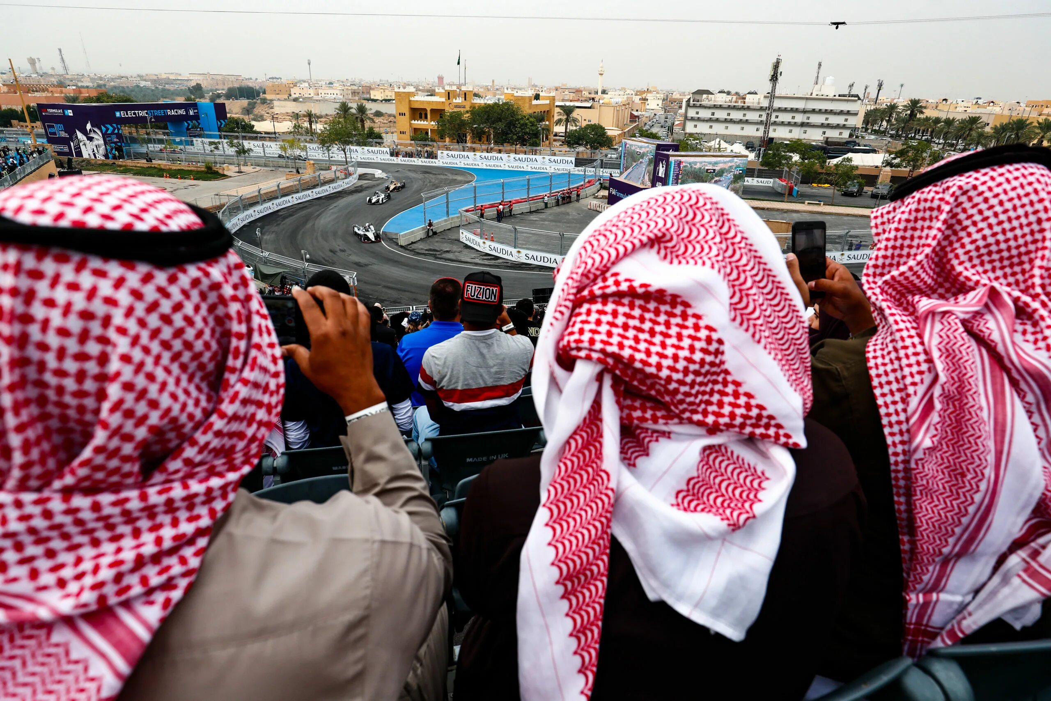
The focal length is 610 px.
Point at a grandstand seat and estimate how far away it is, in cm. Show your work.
Position in the image: (314, 461)
Opposite edges: (262, 470), (417, 449)
Size in the image = sqrt((417 - 262)^2 + (470 - 449)^2) = 156 px
Actual size ≈ 50.0 cm
Depth = focal length * actual size / size in the image = 610 * 50.0 / 156 = 195.5 cm
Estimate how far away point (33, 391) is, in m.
1.536
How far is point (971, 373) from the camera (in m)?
1.649
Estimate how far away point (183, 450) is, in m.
1.558
